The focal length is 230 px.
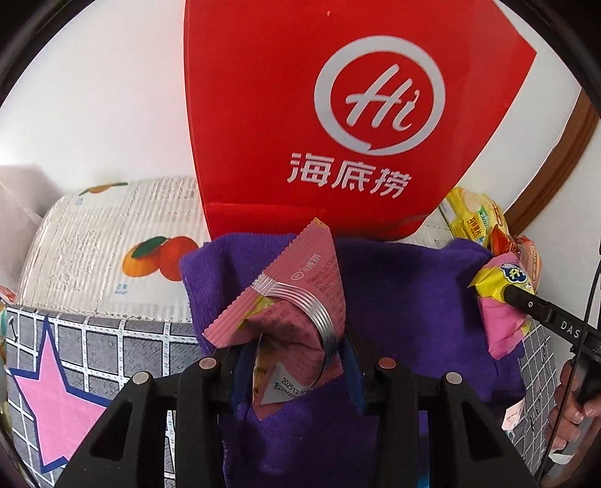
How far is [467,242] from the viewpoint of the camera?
0.250 m

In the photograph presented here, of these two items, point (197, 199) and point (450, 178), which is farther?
point (197, 199)

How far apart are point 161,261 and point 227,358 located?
0.158 m

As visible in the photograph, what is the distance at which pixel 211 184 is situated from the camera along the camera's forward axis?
0.512 feet

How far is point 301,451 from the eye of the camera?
12.7cm

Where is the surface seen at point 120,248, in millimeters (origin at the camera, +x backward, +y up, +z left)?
(-188, 13, 182)

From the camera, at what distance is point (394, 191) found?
0.172 metres

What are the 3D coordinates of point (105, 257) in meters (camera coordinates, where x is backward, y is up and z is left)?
(-0.178, 0.003, 0.198)

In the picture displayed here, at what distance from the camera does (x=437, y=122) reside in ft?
0.368

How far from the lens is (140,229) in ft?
0.672

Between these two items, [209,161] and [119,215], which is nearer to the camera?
[209,161]

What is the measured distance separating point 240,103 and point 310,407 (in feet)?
0.676

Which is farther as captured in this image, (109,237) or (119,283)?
(109,237)

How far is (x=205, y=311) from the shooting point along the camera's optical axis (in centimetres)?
14.1

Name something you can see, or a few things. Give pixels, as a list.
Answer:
- pink star [56, 405]

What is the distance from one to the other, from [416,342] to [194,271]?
204mm

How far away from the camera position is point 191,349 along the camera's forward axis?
0.512ft

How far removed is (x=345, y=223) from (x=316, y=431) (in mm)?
177
